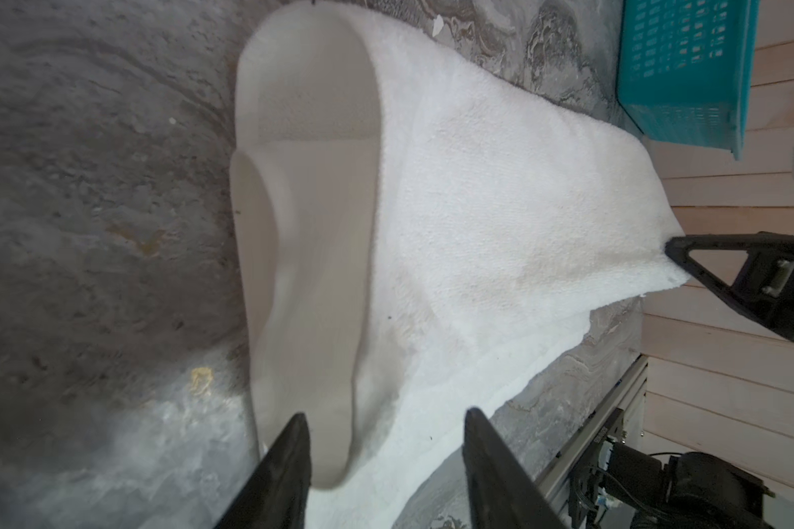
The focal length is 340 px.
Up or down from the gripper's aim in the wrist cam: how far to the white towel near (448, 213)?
3.0 cm up.
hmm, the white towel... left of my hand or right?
Right.
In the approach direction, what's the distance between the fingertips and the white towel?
~7.4 cm.
